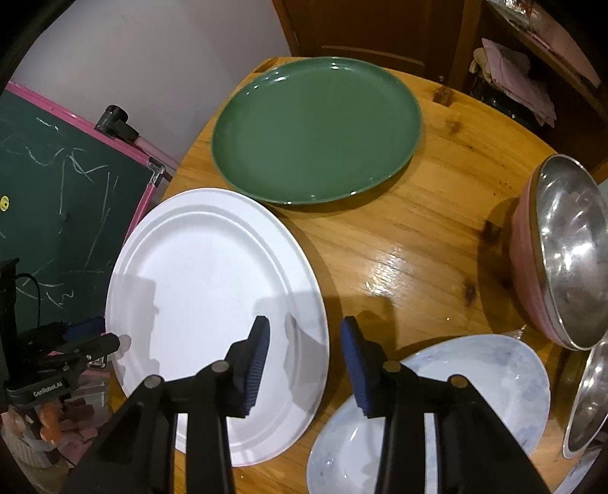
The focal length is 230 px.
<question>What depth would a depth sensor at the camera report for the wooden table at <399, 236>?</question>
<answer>approximately 145 millimeters</answer>
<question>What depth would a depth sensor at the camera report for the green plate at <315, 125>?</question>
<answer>approximately 170 millimeters</answer>
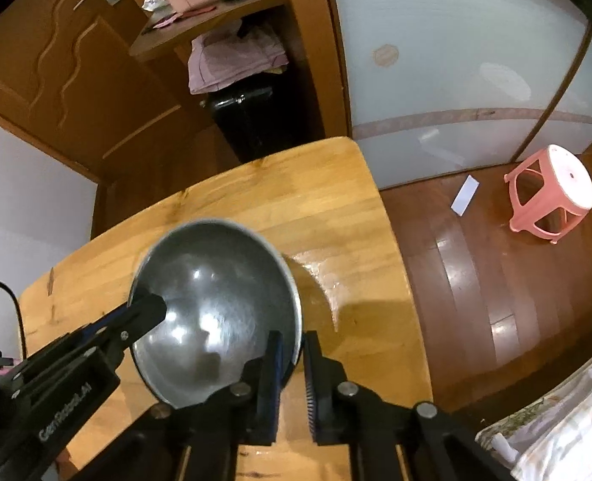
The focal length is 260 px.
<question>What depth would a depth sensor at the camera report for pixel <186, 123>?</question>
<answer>approximately 1116 millimeters</answer>
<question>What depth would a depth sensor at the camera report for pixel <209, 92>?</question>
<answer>approximately 594 millimeters</answer>
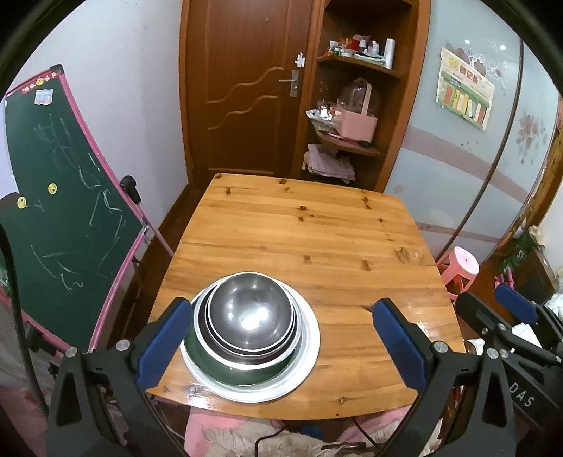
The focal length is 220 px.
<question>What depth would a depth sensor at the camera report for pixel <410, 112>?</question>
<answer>approximately 676 millimeters</answer>
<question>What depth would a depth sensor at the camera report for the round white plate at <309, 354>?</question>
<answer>approximately 303 millimeters</answer>
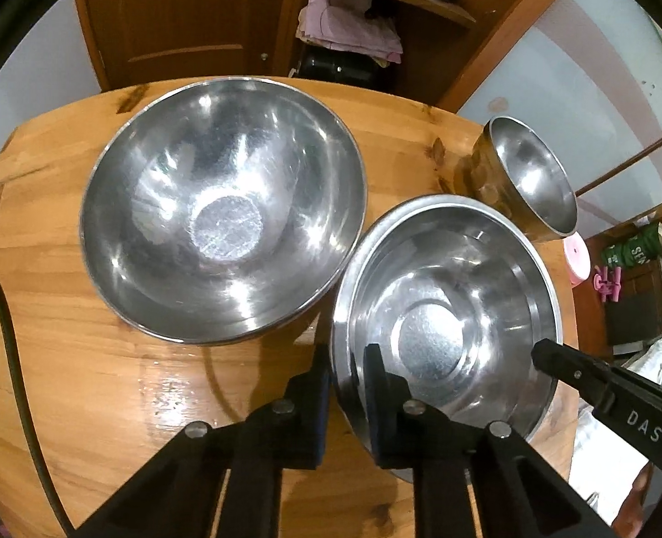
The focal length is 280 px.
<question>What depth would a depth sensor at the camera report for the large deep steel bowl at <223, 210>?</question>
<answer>approximately 128 millimeters</answer>
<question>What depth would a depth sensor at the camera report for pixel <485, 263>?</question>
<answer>approximately 163 millimeters</answer>
